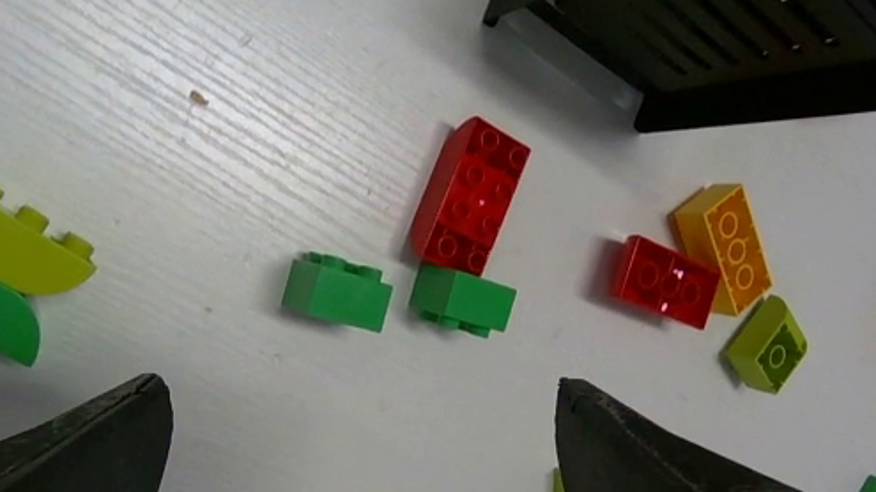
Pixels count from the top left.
The green brick seen at [337, 291]: which way does the orange-yellow brick seen at [714, 227] have to move to get there, right or left?
[1] left
[2] right

[1]

which direction in depth does the orange-yellow brick seen at [714, 227] travel to get to the black bin seen at [745, 2]: farther from the camera or closer to it?
[1] closer
[2] farther

[1]

On which side of the gripper's jaws does the black bin seen at [745, 2] appear in the photo, left or right?
[1] left
[2] right

[2]

The black bin seen at [745, 2] won't move. To reach it, does the green brick seen at [337, 291] go up or down in the image?
[1] down
[2] up

[2]

To place the orange-yellow brick seen at [714, 227] at the black bin seen at [745, 2], would a person move it down or up in the picture?
[1] down
[2] up

[2]

